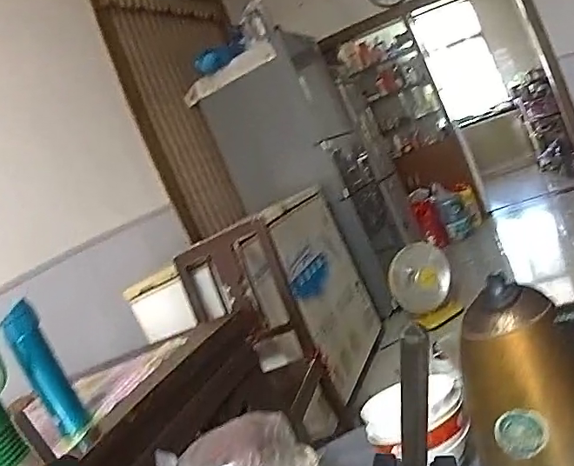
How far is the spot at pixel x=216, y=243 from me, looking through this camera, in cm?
About 180.0 centimeters.
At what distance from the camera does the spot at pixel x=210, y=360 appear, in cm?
The camera is 95.8 centimeters from the spot at pixel x=210, y=360.
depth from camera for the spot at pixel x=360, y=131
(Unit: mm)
Its depth is about 3837 millimeters.
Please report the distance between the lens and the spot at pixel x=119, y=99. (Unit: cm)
The camera is 263.8 centimeters from the spot at pixel x=119, y=99.
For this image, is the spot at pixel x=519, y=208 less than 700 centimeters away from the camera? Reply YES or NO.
YES.
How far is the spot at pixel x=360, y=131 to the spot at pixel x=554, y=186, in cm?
Around 194.1 centimeters.
